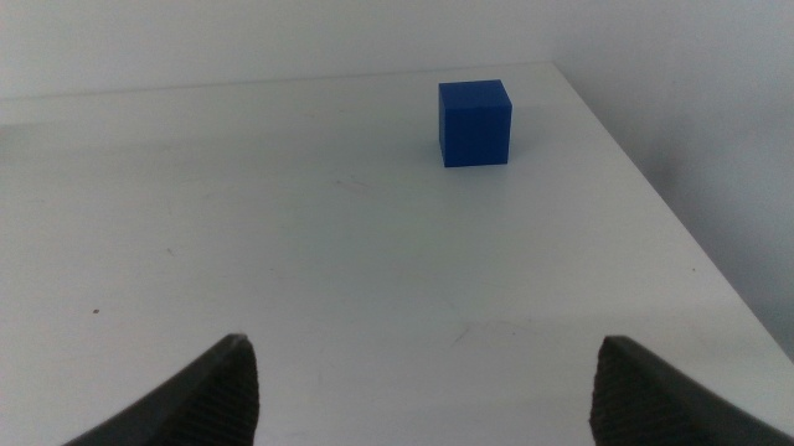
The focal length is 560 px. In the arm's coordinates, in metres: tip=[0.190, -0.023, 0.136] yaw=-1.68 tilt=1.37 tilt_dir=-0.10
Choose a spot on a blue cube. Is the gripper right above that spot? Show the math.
Blue cube: at (475, 105)
Spot straight below the gripper: below the image
Error right in the image ~ 0.049 m
Error up in the image ~ 0.322 m
Image right, in the arm's axes = (cos(yaw), sin(yaw)) = (cos(-1.68), sin(-1.68)) = (-0.109, -0.994)
Image up, in the arm's axes = (-sin(yaw), cos(yaw)) = (0.994, -0.109)
Move = error right * image right + error up * image up = 0.049 * (-0.109, -0.994) + 0.322 * (0.994, -0.109) = (0.315, -0.084) m
Target = tip + move = (0.190, -0.023) + (0.315, -0.084) = (0.505, -0.107) m
Length of the move = sqrt(0.315**2 + (-0.084)**2) = 0.326 m
Lined up (within 0.02 m)? 0.326 >= 0.02, so no
